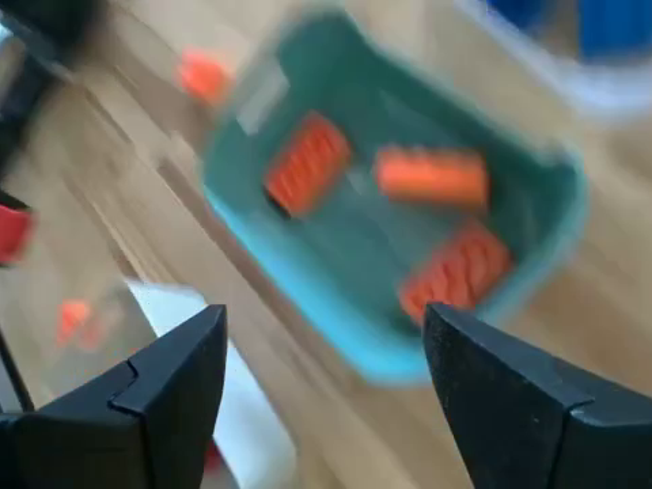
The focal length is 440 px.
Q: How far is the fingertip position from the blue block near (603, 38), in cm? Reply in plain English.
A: The separation between the fingertips and the blue block near (603, 38) measures 25.9 centimetres.
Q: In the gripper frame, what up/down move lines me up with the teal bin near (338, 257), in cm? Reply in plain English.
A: The gripper's vertical error to the teal bin near (338, 257), expressed in its own frame, is 6.7 centimetres down.
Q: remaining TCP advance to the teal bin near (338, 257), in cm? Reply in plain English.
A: To be level with the teal bin, the gripper must still advance 20.8 centimetres.
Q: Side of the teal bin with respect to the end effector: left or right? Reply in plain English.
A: The teal bin is positioned to the gripper's right.
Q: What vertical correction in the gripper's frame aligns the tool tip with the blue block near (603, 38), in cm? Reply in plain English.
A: The gripper's vertical error to the blue block near (603, 38), expressed in its own frame, is 7.9 centimetres up.
